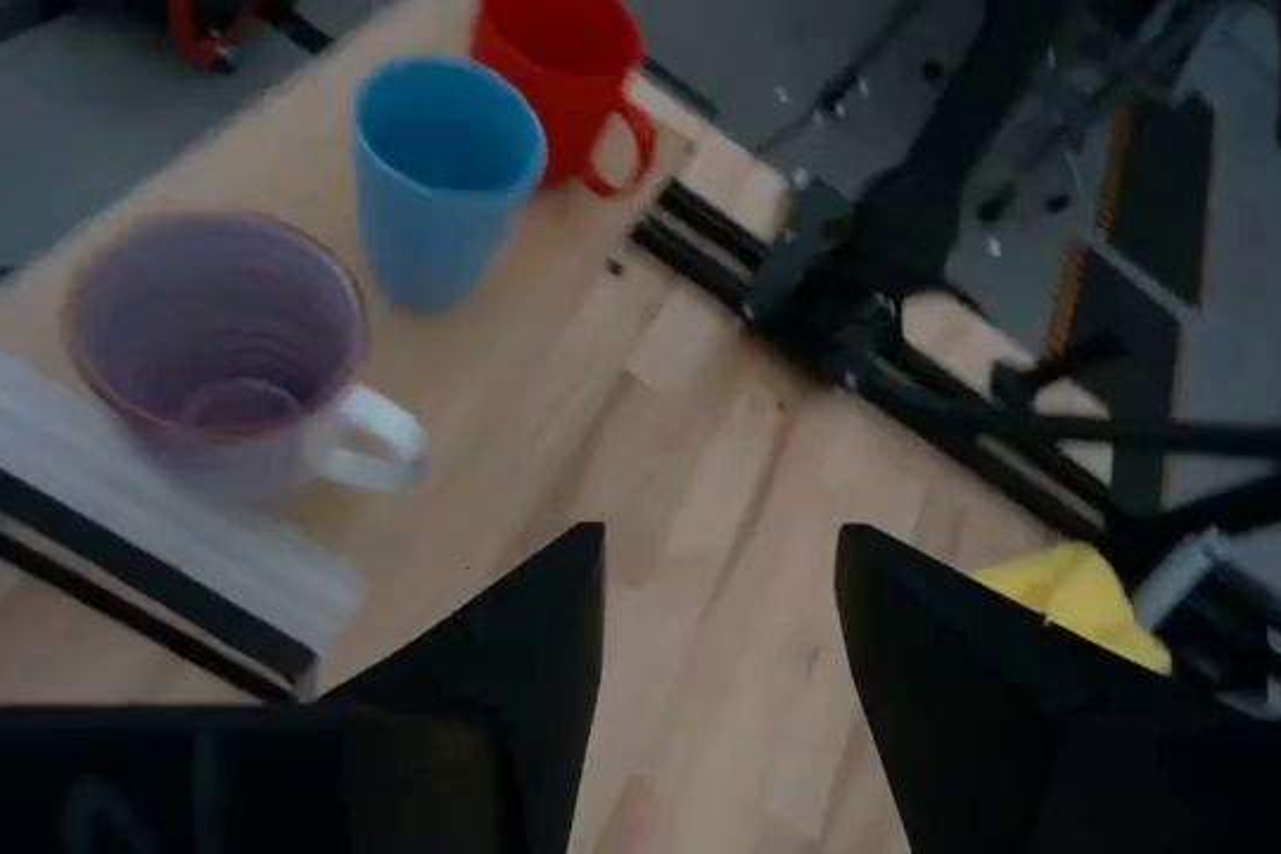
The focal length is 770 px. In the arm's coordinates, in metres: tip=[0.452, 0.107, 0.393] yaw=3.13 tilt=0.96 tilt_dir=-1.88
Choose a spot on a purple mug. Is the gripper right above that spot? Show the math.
Purple mug: at (221, 345)
Where the gripper would land: (413, 817)
Error right in the picture ≈ -0.112 m
Error up in the picture ≈ 0.128 m
Picture right, in the arm's axes = (cos(yaw), sin(yaw)) = (cos(3.13), sin(3.13)) = (-1.000, 0.012)
Picture up, in the arm's axes = (-sin(yaw), cos(yaw)) = (-0.012, -1.000)
Move = error right × picture right + error up × picture up = -0.112 × (-1.000, 0.012) + 0.128 × (-0.012, -1.000) = (0.110, -0.129) m
New position = tip + move = (0.452, 0.107) + (0.110, -0.129) = (0.562, -0.022) m
Length of the move = √(0.110² + (-0.129)²) = 0.170 m
Lined up (within 0.02 m)? 0.170 ≥ 0.02, so no
